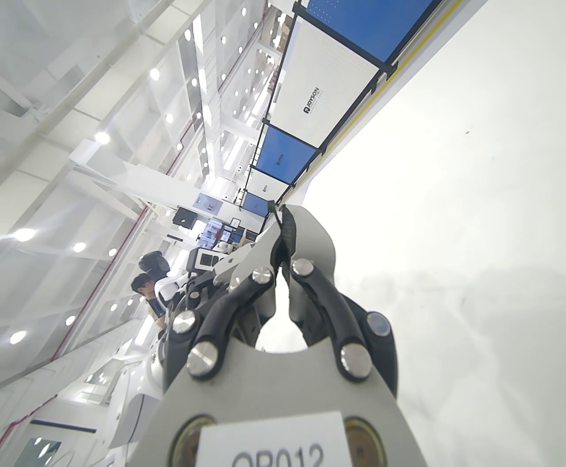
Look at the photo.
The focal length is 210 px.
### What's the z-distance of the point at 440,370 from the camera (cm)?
15.4

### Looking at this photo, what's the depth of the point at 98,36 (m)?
3.847

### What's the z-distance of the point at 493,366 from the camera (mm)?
129

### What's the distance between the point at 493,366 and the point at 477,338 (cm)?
1.7

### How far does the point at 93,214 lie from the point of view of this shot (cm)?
510.3

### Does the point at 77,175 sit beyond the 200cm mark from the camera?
Yes

